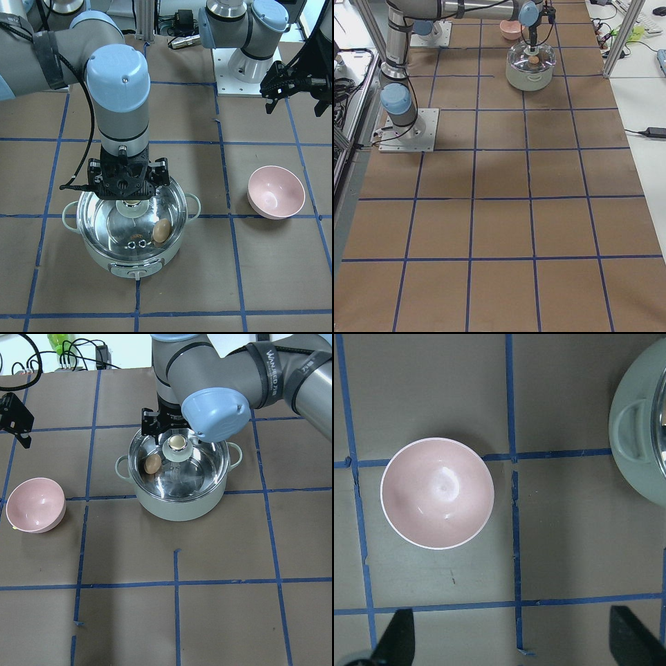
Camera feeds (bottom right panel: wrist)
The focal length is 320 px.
* **the pink bowl seen at 437,494 lateral position vs fingertips (centimeters; use signs: + is left):** +8
* **camera-to-pink bowl seen at 437,494 distance (centimeters):** 48
